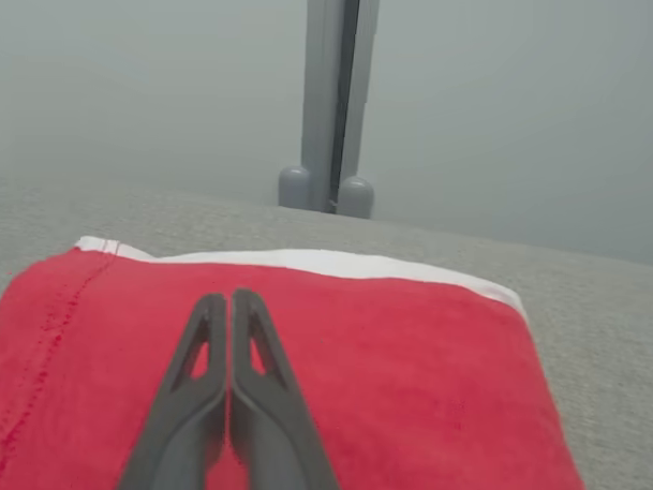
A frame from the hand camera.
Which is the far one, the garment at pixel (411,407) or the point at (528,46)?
The point at (528,46)

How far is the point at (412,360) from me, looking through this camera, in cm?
16.3 cm

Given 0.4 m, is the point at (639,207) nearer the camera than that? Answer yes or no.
No

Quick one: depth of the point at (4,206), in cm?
29.6 cm

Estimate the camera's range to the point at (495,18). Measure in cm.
52.4 cm

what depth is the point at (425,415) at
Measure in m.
0.151 m

